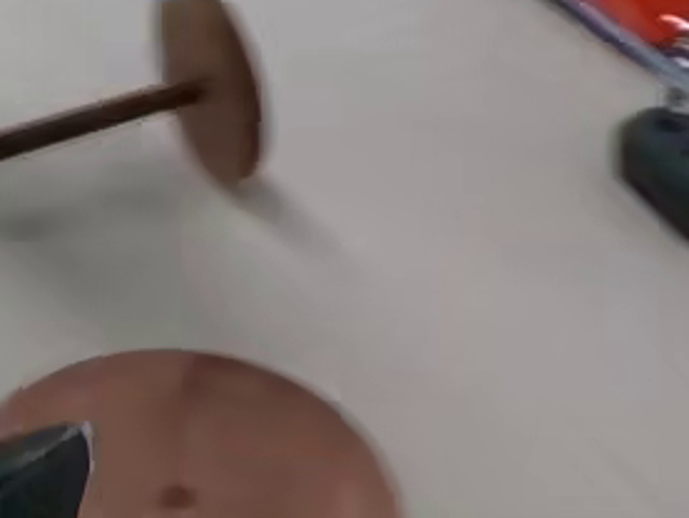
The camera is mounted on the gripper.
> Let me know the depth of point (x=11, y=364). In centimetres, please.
34.1 centimetres
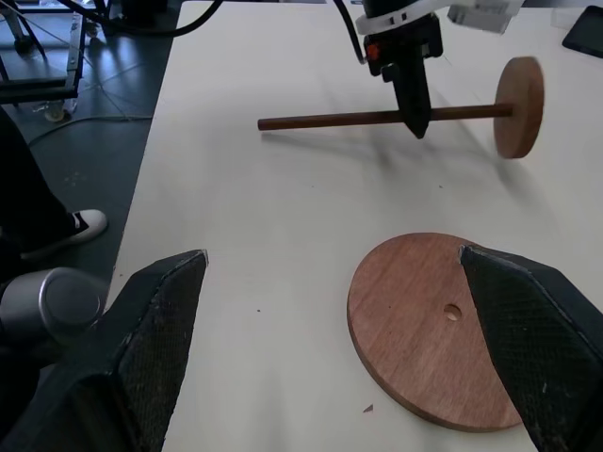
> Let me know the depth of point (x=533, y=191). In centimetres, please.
34.5 centimetres
